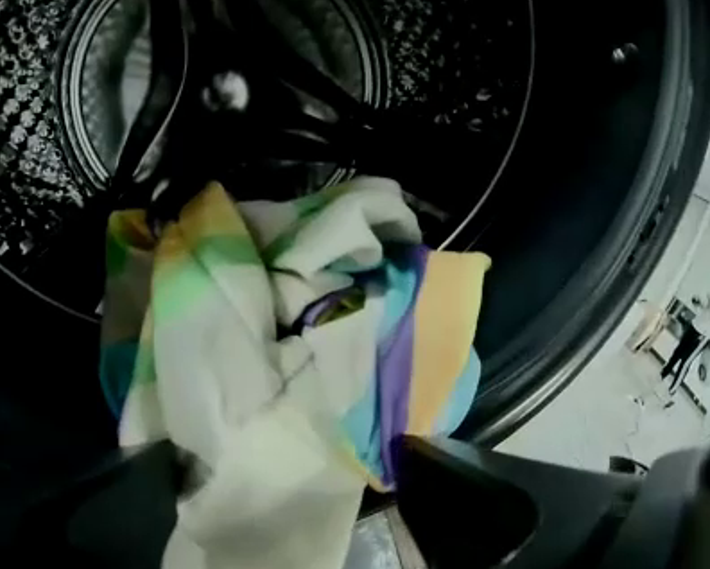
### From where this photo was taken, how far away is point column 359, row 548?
~0.287 m

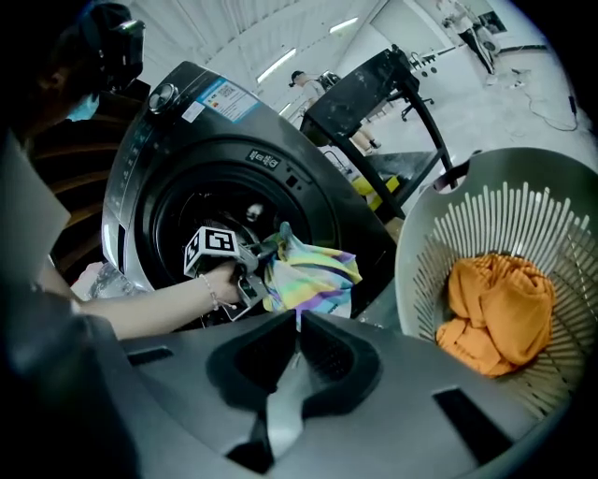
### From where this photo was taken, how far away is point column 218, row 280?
~0.202 m

